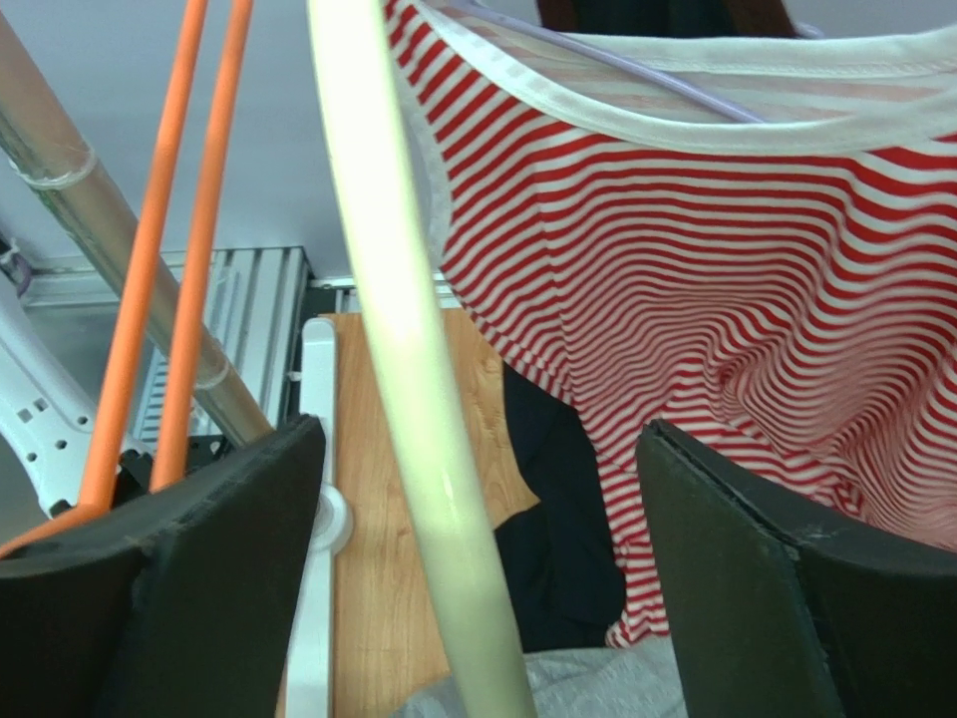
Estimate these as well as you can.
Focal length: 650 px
What lateral correction lines the TCP up with the grey garment @ x=591, y=681?
[A] 74 millimetres to the left [B] 74 millimetres to the right
Answer:
B
side-to-side offset of the red-and-white striped garment @ x=821, y=282 from fingertips
[A] 129 millimetres to the left [B] 129 millimetres to the right
Answer:
B
Estimate how much forward motion is left before the fingertips draw level with the red-and-white striped garment @ x=821, y=282.
[A] 94 millimetres [B] 178 millimetres
Answer:
A
